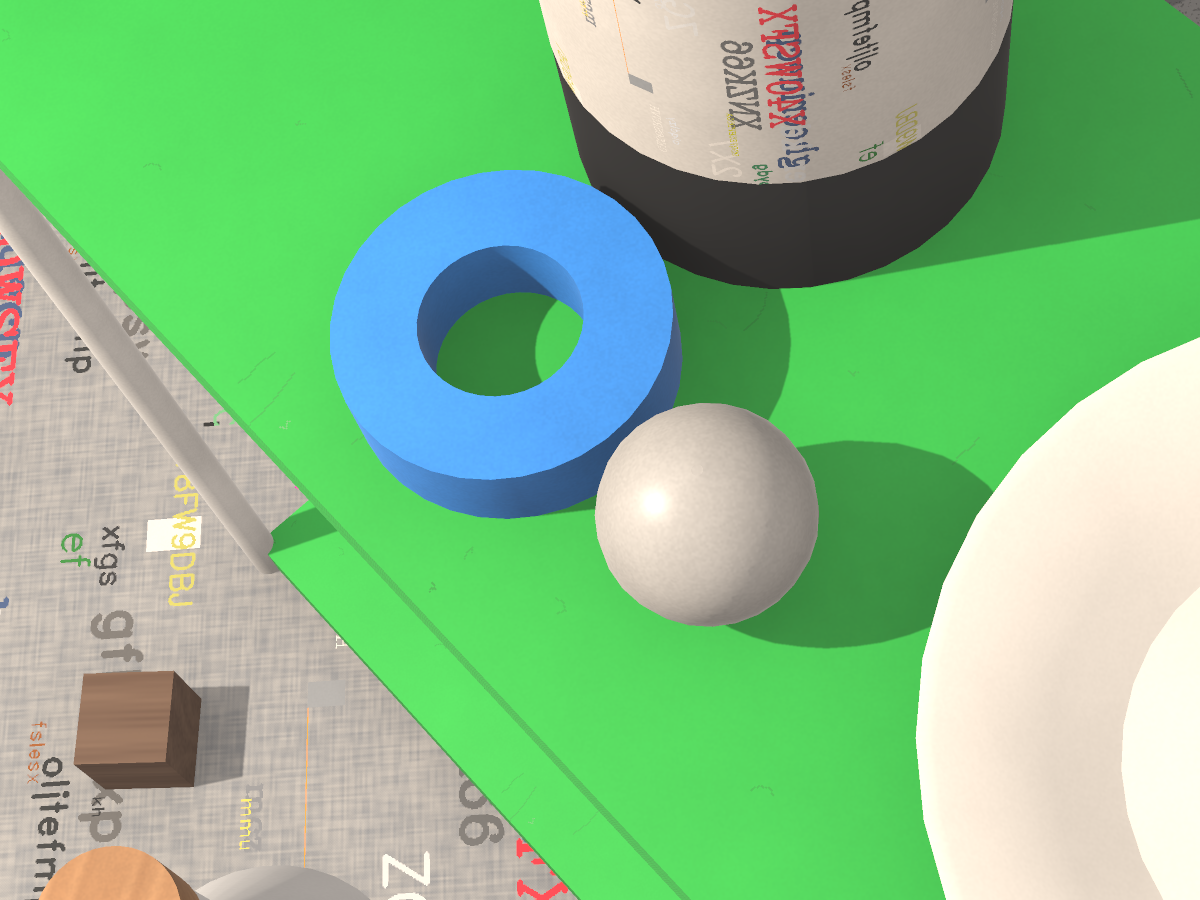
- Is the cube located at <138, 730> or the ball located at <707, 514> the nearer one?
= ball
- Which one is more distant from the lens: the spot at pixel <328, 178> or the spot at pixel <1110, 754>?
= spot at pixel <328, 178>
- How much distance lies between the cube located at <138, 730> and the ball located at <707, 514>, point to point? Use millimetres. Just the number.
= 405
- i need the depth for the spot at pixel <1009, 378>
Use millimetres. Just the number.
= 410
- Out of the spot at pixel <298, 576> and the spot at pixel <1087, 680>, which one is the farther away?
= spot at pixel <298, 576>
- Which has the larger distance to the camera, the spot at pixel <373, 586> or the spot at pixel <871, 575>?
= spot at pixel <373, 586>
